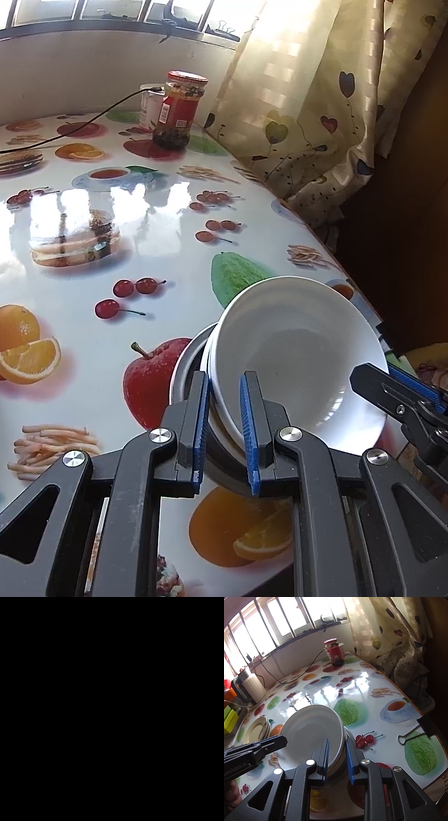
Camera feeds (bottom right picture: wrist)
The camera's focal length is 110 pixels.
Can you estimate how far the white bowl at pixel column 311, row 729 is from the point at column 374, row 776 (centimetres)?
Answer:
roughly 12.4 cm
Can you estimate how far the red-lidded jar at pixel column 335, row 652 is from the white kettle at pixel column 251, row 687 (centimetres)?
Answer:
roughly 49.6 cm
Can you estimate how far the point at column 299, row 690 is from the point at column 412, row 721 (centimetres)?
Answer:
roughly 42.3 cm
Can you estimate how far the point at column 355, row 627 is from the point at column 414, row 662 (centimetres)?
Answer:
roughly 37.0 cm
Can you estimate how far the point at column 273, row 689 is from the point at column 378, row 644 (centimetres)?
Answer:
roughly 66.3 cm
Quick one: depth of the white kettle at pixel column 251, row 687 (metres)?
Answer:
Close to 0.451 m.
